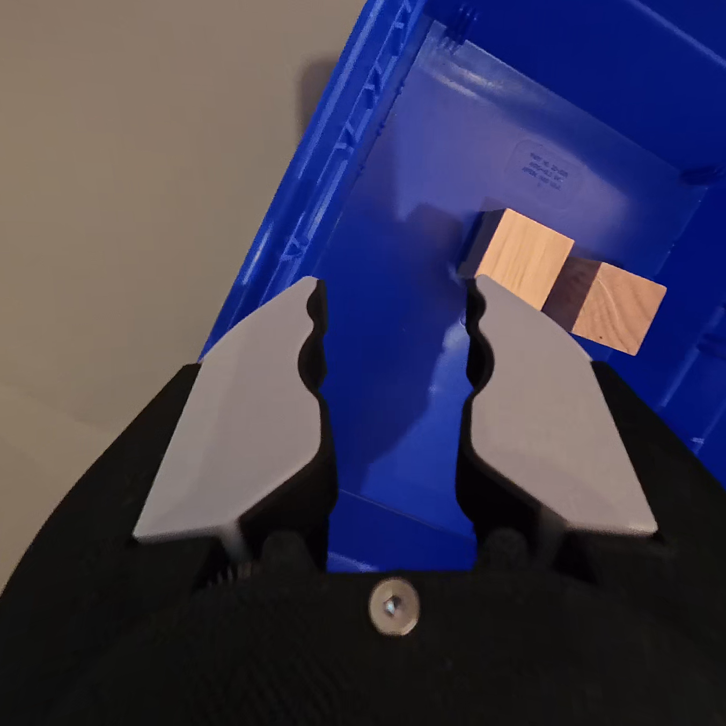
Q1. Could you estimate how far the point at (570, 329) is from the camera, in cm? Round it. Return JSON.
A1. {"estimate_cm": 21}

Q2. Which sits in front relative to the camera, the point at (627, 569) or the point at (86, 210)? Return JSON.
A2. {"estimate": "point at (627, 569)"}

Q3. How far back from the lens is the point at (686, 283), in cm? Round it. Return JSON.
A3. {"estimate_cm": 22}

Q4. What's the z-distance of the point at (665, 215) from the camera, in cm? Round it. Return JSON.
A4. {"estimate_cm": 23}

